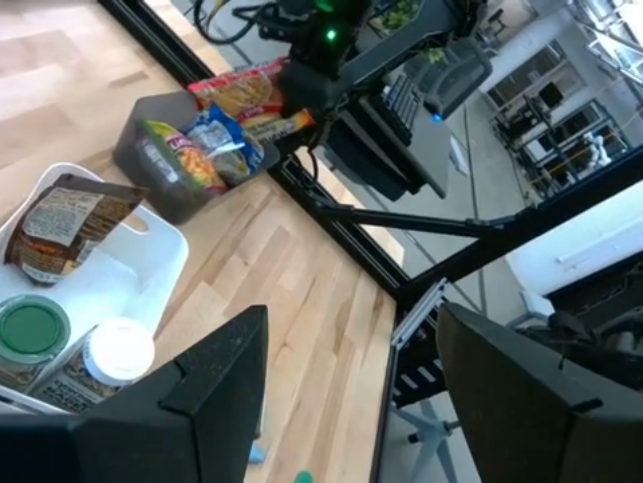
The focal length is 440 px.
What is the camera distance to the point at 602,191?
62.5cm

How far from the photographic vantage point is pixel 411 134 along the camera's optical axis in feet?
3.796

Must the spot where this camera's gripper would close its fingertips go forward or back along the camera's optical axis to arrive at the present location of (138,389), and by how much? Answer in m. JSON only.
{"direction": "back", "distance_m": 0.045}

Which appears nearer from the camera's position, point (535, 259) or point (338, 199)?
point (338, 199)

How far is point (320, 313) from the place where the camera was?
25.51 inches

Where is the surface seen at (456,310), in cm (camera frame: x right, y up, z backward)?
(3.1, -1.6, -10.0)

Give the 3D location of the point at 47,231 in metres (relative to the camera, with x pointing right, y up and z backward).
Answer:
(-0.226, 0.008, -0.352)

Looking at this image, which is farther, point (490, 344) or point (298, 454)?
point (298, 454)

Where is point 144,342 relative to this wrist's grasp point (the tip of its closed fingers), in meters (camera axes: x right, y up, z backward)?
(-0.134, -0.052, -0.194)

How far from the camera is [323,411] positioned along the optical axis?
0.546 m

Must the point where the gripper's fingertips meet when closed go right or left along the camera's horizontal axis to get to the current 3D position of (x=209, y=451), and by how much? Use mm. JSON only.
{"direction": "left", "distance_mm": 25}

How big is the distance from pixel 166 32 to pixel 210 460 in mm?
790

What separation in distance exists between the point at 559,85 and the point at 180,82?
511.1 centimetres

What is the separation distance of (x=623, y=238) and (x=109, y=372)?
4.424 m

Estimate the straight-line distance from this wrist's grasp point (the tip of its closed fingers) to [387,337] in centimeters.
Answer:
66.0

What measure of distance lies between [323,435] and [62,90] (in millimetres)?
524

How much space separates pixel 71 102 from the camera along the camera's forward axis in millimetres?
518

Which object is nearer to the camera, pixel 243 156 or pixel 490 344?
pixel 490 344

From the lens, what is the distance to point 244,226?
62.8 centimetres

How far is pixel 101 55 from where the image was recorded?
1.960ft

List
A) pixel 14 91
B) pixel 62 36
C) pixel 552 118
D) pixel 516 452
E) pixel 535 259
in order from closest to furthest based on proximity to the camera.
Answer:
pixel 516 452
pixel 14 91
pixel 62 36
pixel 535 259
pixel 552 118

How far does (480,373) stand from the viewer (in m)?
0.085

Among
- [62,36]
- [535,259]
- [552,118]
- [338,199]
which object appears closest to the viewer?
[62,36]

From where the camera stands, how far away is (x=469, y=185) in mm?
4162

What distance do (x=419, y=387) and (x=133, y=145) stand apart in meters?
0.721

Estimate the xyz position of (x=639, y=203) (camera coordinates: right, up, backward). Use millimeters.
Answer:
(2670, 319, -3643)

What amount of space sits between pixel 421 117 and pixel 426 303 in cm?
85.1
